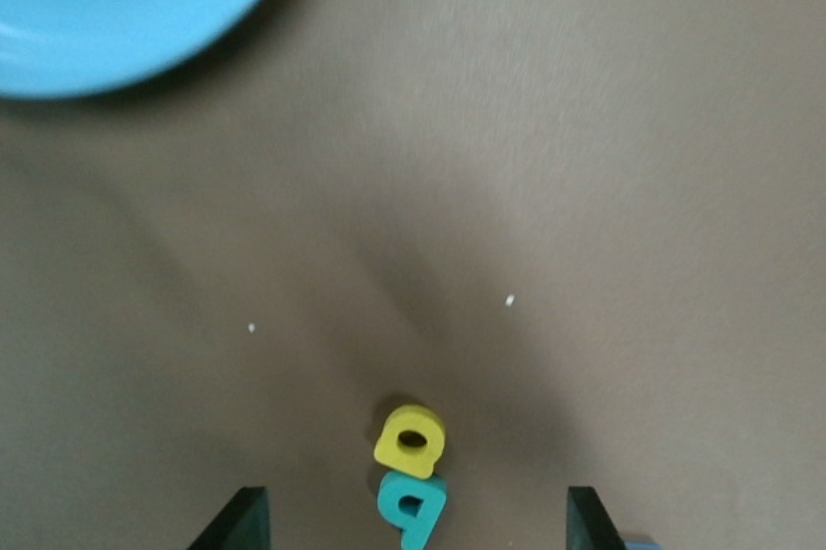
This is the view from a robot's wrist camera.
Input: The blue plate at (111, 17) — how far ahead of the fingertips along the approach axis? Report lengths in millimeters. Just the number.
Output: 17
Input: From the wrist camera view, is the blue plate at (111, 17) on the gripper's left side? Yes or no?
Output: yes
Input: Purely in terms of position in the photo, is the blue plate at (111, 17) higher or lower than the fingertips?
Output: higher
